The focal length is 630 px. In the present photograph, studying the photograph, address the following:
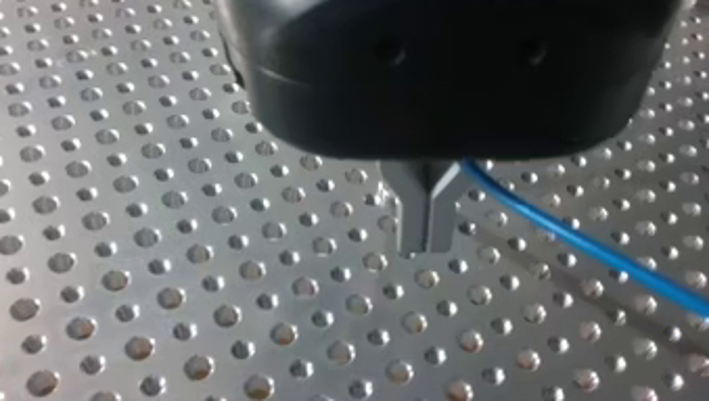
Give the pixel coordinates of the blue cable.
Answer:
[641, 274]

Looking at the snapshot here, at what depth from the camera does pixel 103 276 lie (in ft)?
0.723

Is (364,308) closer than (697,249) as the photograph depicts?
Yes

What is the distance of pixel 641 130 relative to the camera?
30.4 cm

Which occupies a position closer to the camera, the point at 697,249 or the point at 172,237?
the point at 172,237

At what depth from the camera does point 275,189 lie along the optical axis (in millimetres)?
255

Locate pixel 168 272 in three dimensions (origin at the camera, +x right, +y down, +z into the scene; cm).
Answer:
(-6.5, 2.5, 22.4)

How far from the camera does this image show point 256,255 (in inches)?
9.15

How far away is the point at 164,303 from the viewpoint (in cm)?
21.6

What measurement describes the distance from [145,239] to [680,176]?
23.1 cm

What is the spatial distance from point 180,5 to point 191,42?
0.116 feet

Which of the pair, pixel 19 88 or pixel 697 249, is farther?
pixel 19 88

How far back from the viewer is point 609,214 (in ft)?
0.868

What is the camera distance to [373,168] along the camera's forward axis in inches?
10.56

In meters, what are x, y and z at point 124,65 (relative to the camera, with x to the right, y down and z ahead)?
(-0.105, -0.062, 0.296)

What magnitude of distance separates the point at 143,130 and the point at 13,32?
8.9cm

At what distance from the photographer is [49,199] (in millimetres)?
241

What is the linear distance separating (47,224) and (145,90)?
80mm
